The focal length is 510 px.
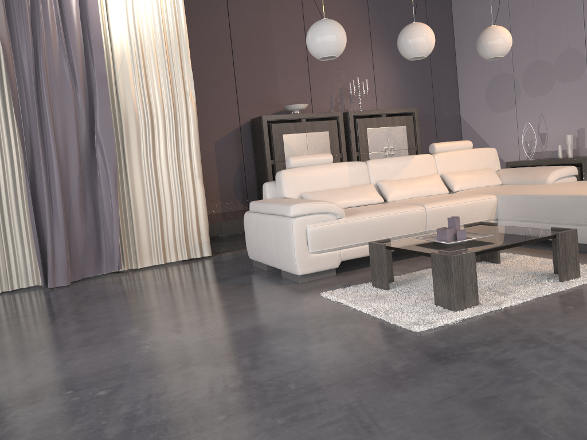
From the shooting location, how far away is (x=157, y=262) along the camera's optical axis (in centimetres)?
453

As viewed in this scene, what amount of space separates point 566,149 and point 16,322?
5.94 metres

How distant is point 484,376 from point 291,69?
5165mm

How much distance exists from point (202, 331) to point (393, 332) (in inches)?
37.4

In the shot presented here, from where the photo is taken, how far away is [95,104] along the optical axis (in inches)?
164

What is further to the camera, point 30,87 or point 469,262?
point 30,87

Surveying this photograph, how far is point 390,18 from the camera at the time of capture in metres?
7.00

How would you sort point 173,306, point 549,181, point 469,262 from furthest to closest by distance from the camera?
point 549,181 → point 173,306 → point 469,262

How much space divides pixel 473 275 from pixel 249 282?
63.6 inches

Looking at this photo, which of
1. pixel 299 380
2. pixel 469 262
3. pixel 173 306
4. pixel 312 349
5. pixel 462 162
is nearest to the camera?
pixel 299 380

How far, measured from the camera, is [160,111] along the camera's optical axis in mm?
4531

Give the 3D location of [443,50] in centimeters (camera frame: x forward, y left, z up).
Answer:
(742, -220, 212)

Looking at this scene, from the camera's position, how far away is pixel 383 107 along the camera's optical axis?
22.9ft

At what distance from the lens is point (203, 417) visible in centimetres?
165

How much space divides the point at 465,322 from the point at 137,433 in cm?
147

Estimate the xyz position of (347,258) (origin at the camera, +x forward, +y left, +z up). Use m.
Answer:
(3.47, -0.37, -0.44)

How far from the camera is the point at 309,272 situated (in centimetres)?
335

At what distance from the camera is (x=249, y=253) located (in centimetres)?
407

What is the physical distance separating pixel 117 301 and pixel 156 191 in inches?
53.8

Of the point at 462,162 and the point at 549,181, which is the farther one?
the point at 462,162

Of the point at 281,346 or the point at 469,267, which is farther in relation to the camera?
the point at 469,267

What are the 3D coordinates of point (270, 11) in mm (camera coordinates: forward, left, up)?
(6235, 278, 2258)

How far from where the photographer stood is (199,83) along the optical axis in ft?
19.2
